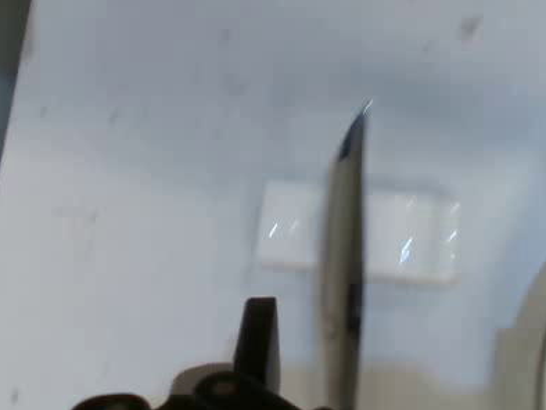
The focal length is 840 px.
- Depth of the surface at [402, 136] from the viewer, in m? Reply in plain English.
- That's 0.321 m.
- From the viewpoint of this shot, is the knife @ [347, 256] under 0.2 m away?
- No
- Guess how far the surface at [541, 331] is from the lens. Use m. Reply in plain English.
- 0.301 m from the camera.
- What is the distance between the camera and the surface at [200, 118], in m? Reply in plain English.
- The depth is 0.342 m.
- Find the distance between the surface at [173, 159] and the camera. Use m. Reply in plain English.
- The depth is 0.342 m.
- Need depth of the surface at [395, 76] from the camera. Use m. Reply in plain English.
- Estimated at 0.325 m.
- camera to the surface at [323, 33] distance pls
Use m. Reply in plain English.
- It's 0.334 m away.
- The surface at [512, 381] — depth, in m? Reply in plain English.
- Its depth is about 0.301 m.
